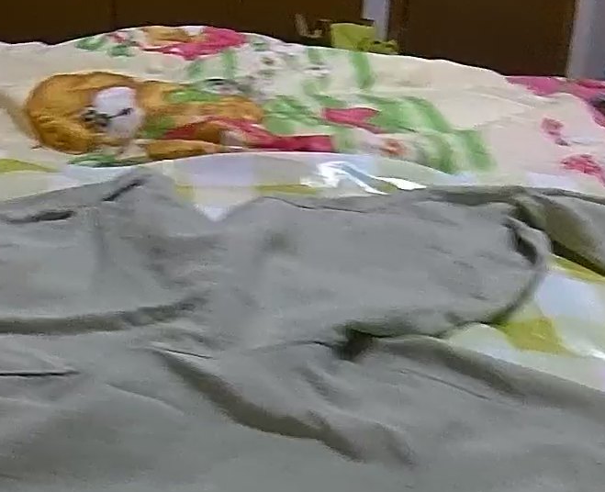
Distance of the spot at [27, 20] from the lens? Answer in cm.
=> Approx. 206.9 cm
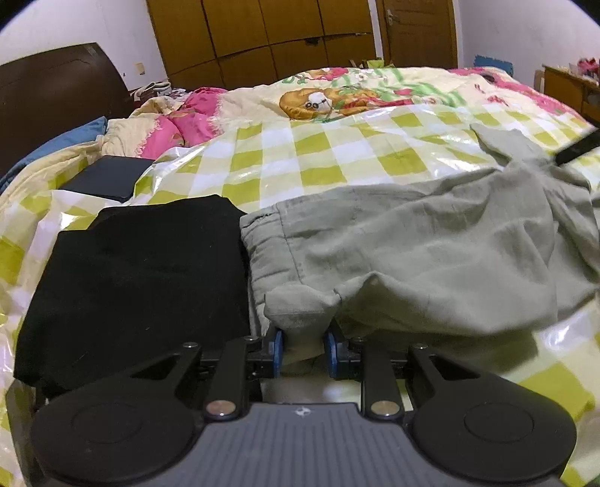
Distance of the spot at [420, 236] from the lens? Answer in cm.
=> Approx. 20.5 cm
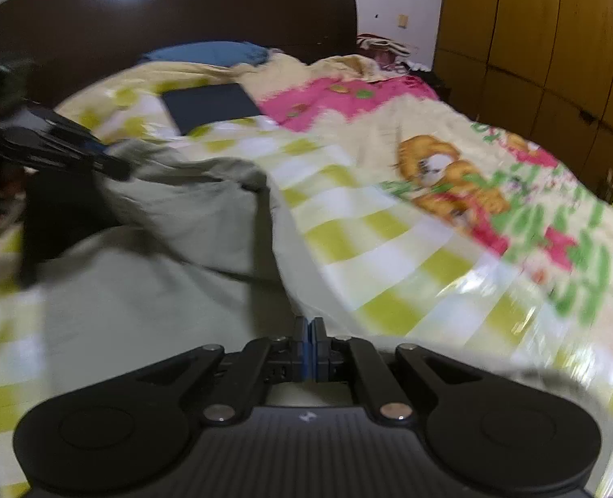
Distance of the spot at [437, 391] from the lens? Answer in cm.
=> Approx. 6.0 cm
